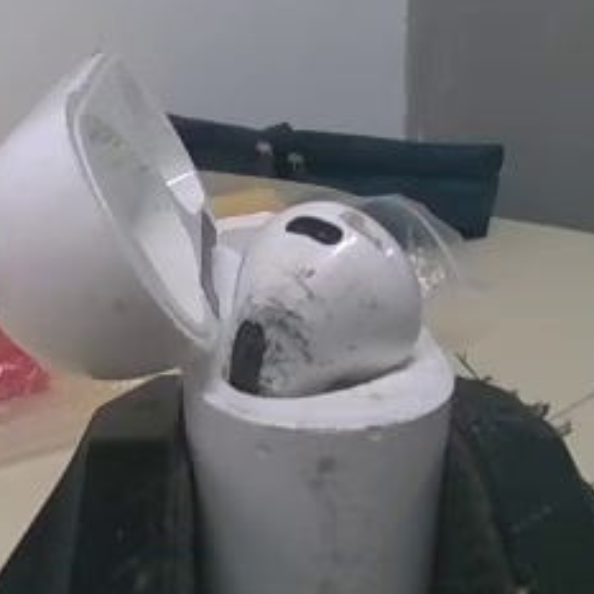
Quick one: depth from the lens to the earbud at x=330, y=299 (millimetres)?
About 71 mm.
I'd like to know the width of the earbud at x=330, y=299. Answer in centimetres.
About 1.4 cm.
